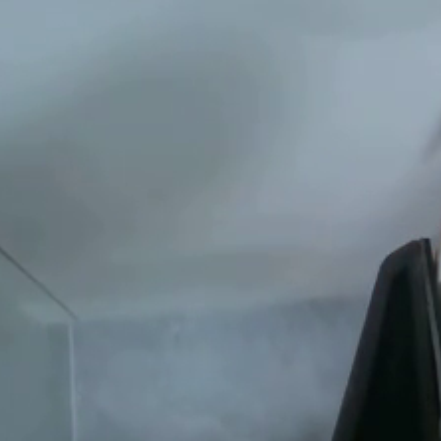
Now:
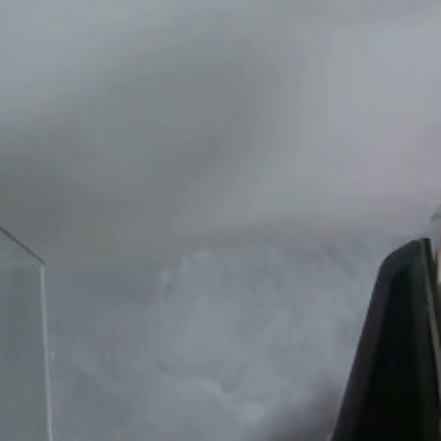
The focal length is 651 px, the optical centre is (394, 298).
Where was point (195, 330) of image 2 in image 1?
[200, 373]
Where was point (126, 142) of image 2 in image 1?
[157, 233]
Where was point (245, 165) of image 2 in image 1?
[249, 246]
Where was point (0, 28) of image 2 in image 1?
[80, 171]
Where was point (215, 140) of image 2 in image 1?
[227, 230]
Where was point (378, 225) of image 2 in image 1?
[360, 284]
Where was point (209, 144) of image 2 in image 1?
[222, 233]
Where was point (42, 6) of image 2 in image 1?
[112, 159]
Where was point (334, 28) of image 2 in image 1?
[320, 163]
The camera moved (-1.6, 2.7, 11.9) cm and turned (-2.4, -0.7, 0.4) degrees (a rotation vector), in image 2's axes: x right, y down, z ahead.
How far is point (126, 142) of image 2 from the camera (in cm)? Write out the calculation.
Same point in image 1: (157, 233)
Lens distortion: small
Without the rotation = (157, 233) rotated by (2.4, 0.7, -0.4) degrees = (164, 207)
Shift in y = 207 - 142 = 65 px
Pixels from centre = 207 - 298 = -91 px
Depth = (focal length * move down - pixels from centre * move ahead) / shift = (651 * 2.7 - (-91) * 11.9) / 65 = (1757.7 - (-1082.9)) / 65 = 2840.6 / 65 = 43.7 cm
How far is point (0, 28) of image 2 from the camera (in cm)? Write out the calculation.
Same point in image 1: (80, 171)
Lens distortion: too large to triangulate
Depth by eye ~ 30.2 cm
